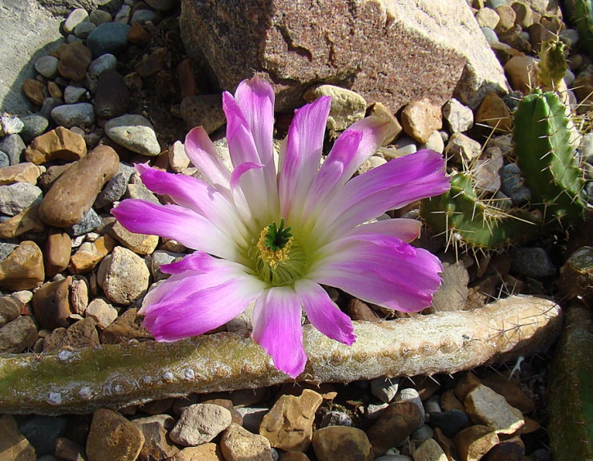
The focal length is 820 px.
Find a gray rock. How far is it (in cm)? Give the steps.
Position in the image: (200, 424)
Endpoints: (170, 436), (229, 411)
Span in pixels = sqrt((229 - 170)^2 + (436 - 411)^2) = 64 px
Actual span: about 1.8 cm
Distance = focal length * actual span / span in pixels = 820 * 1.8 / 64 = 23.1 cm
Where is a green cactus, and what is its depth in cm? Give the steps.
Position in the image: (549, 157)
Endpoints: (532, 93), (565, 222)
Span in pixels = sqrt((565 - 532)^2 + (222 - 93)^2) = 133 px
Actual span: about 4.3 cm
Distance = focal length * actual span / span in pixels = 820 * 4.3 / 133 = 26.5 cm
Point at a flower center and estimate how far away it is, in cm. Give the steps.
Position in the image: (279, 256)
Endpoints: (270, 224), (287, 284)
Span in pixels = sqrt((287 - 270)^2 + (284 - 224)^2) = 62 px
Actual span: about 1.7 cm
Distance = focal length * actual span / span in pixels = 820 * 1.7 / 62 = 22.5 cm
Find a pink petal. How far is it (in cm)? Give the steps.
Position in the image: (384, 190)
Endpoints: (313, 230), (444, 161)
Span in pixels = sqrt((444 - 313)^2 + (230 - 161)^2) = 148 px
Actual span: about 3.8 cm
Distance = focal length * actual span / span in pixels = 820 * 3.8 / 148 = 21.1 cm
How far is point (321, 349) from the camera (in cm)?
22.9
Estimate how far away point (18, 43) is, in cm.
31.9
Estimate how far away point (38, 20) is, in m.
0.33
